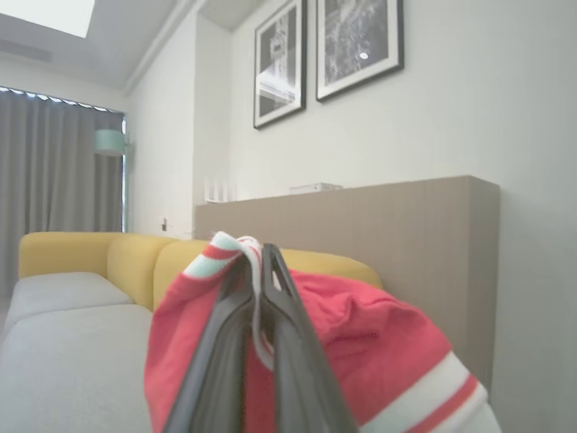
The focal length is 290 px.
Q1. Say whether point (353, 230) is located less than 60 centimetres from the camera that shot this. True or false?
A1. false

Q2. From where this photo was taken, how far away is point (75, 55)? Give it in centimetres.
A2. 271.5 centimetres

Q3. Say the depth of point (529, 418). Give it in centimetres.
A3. 81.5 centimetres

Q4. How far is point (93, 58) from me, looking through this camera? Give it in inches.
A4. 109.1 inches

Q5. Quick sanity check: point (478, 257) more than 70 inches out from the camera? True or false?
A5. false

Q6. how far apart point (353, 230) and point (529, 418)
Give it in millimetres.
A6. 706 millimetres

